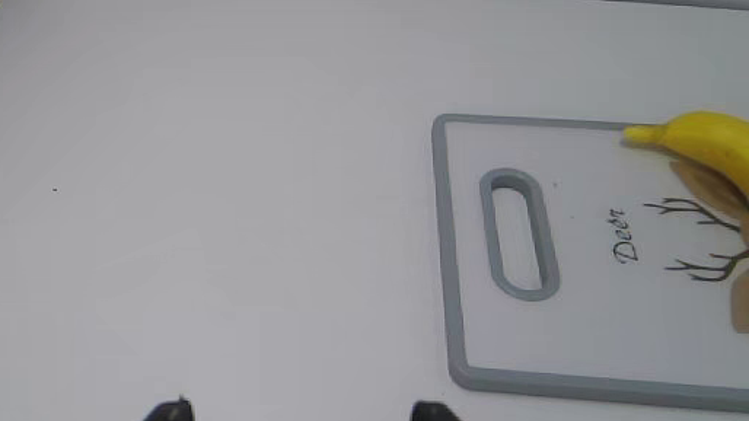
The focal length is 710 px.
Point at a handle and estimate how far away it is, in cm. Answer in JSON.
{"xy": [504, 178], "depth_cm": 48.6}
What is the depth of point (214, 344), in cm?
40.6
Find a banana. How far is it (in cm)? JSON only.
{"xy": [711, 139], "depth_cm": 47.3}
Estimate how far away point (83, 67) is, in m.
0.577
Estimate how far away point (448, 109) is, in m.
0.542
